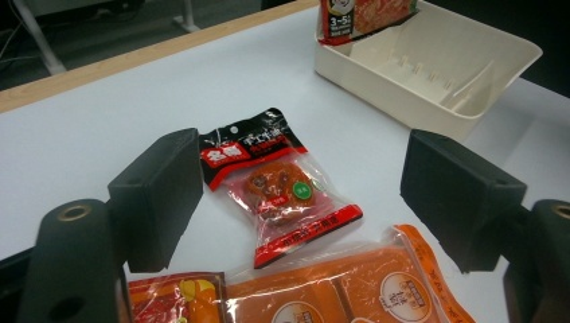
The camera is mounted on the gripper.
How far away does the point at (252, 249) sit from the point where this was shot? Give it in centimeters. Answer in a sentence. The point at (252, 249) appears at a camera distance of 23.9 cm.
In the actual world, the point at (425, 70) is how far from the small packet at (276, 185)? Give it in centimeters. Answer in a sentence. The Euclidean distance from the point at (425, 70) to the small packet at (276, 185) measures 30.9 cm.
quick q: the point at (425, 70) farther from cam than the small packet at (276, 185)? yes
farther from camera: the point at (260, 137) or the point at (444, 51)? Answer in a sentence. When the point at (260, 137) and the point at (444, 51) are compared by camera distance, the farther is the point at (444, 51).
